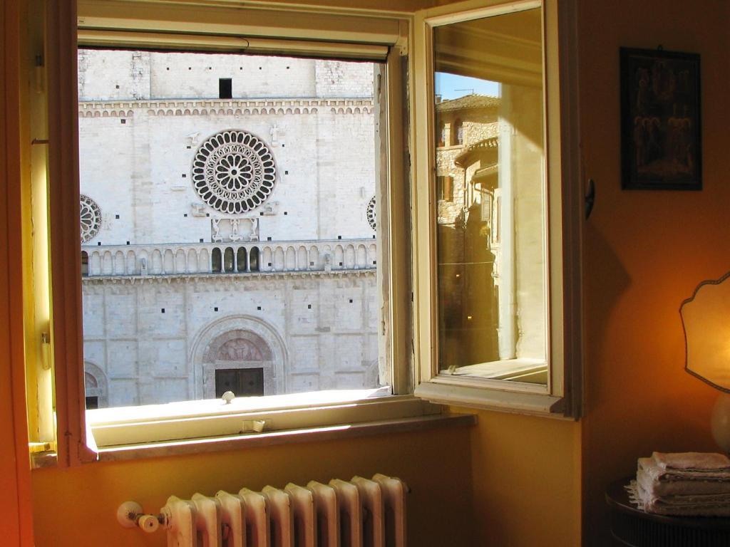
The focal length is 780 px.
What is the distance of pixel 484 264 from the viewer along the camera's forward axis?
1.93m

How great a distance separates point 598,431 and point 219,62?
14970 mm

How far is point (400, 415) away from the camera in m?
2.00

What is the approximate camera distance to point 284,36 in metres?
1.93

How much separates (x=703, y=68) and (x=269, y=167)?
1440 centimetres

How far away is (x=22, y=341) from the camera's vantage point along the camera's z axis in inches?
53.7

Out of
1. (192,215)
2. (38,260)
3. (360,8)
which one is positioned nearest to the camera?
(38,260)

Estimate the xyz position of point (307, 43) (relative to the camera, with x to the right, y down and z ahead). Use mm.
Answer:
(-145, -582, 1966)

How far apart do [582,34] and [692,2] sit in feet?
1.13

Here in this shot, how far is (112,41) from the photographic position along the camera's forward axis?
183 cm

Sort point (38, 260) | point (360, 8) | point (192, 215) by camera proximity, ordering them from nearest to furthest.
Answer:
point (38, 260) < point (360, 8) < point (192, 215)

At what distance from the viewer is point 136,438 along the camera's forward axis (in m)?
1.75

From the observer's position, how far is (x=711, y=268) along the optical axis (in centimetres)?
190

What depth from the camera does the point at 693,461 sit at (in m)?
1.57

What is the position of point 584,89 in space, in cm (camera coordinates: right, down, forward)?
(50, -42, 177)

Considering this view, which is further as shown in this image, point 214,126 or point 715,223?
point 214,126

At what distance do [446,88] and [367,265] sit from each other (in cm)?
1442

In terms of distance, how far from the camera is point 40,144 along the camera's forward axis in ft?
5.11

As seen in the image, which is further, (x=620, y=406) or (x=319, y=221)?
(x=319, y=221)

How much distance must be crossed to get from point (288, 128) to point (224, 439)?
1484 cm

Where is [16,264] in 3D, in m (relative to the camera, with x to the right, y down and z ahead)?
(-0.61, -0.02, 1.35)

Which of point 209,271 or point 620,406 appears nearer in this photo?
point 620,406

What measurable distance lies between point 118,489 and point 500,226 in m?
1.07
